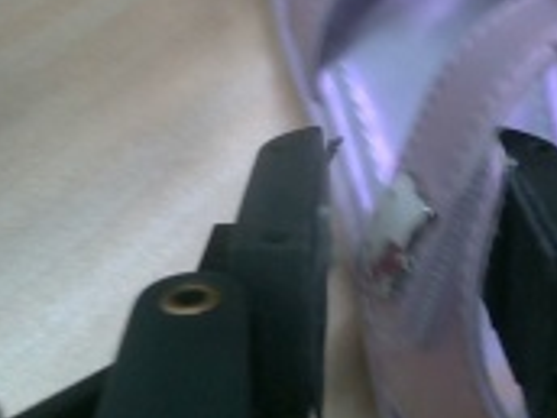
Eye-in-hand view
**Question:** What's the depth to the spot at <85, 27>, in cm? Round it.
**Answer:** 16 cm

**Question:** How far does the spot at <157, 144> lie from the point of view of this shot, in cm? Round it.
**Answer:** 15 cm

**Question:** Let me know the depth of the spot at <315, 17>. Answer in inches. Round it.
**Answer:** 5 in

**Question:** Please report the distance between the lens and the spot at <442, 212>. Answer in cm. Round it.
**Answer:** 9 cm

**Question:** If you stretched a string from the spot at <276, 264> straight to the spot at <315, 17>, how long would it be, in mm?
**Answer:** 71 mm

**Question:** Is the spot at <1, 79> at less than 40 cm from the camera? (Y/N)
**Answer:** Y

